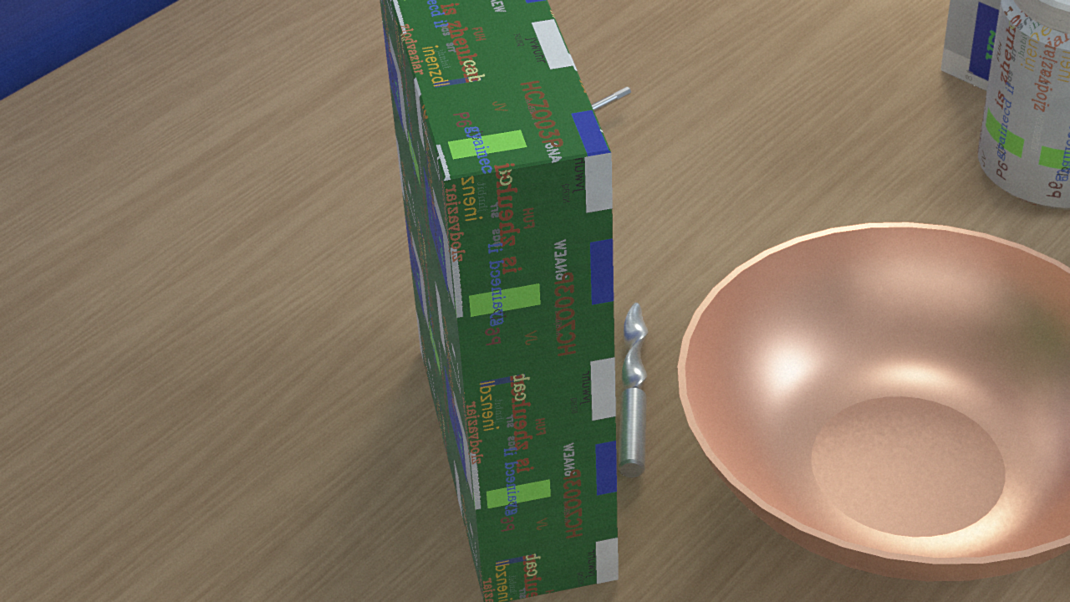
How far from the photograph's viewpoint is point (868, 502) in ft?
2.420

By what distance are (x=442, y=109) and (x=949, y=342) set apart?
303mm

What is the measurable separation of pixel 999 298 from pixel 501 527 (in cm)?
25.6

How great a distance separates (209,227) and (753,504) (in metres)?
0.351

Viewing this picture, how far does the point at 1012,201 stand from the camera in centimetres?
88.6

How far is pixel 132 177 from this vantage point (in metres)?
0.931

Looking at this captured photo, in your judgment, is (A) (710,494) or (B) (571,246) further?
(A) (710,494)

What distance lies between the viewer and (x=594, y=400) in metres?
0.646

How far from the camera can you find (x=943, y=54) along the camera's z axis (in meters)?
0.964

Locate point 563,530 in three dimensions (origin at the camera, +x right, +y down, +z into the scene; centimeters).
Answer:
(1.1, 8.9, 69.0)

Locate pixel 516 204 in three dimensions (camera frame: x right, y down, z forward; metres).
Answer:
(-0.006, -0.031, 0.579)

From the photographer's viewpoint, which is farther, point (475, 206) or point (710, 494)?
point (710, 494)

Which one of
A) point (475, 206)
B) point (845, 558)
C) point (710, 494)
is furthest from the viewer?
point (710, 494)

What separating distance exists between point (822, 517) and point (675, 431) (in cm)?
8.1

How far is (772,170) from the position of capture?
0.913 meters

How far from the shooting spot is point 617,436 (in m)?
0.777

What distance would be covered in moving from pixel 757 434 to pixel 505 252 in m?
0.209

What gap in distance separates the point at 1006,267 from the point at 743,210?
154 millimetres

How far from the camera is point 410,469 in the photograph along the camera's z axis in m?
0.768

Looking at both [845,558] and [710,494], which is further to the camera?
[710,494]

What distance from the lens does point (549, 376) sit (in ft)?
2.079

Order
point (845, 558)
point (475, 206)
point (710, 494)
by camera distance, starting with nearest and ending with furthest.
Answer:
1. point (475, 206)
2. point (845, 558)
3. point (710, 494)

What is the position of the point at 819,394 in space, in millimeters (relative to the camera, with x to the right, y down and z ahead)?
(125, 41, 783)
